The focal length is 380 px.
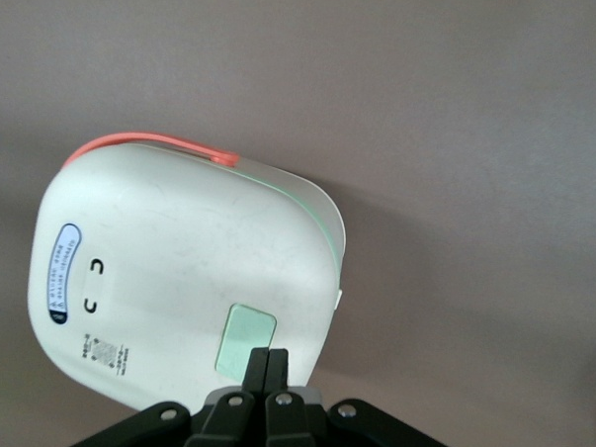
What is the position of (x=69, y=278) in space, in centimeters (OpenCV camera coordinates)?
(-13.1, 3.2, 21.6)

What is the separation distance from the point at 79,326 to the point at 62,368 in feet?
0.122

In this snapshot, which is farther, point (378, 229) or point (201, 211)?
point (378, 229)

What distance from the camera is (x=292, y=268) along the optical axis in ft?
0.645

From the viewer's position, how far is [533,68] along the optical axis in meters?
0.315

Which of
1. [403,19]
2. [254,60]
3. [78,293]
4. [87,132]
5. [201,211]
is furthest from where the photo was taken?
[87,132]

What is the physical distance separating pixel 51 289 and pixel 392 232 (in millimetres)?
274

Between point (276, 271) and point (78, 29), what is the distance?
0.364 m

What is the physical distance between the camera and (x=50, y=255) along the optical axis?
0.217 meters

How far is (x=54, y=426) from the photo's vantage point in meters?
0.486

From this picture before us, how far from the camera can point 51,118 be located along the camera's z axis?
0.412m

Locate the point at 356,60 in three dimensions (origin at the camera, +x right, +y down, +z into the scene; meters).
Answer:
(0.052, -0.145, 0.341)

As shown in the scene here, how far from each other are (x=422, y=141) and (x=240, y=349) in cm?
24.3

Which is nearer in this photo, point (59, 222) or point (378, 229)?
point (59, 222)

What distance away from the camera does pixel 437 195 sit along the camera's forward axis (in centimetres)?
34.7

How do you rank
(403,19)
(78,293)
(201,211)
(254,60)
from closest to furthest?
(201,211)
(78,293)
(403,19)
(254,60)

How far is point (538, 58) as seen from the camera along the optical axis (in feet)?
1.029

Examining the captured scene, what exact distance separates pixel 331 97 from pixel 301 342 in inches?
9.15

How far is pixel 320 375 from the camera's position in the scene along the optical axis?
39.9cm

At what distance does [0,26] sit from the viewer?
0.405m

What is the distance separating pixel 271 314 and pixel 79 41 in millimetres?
369

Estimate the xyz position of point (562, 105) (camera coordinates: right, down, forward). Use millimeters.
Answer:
(220, -98, 316)

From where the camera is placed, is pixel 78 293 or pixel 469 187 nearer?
pixel 78 293
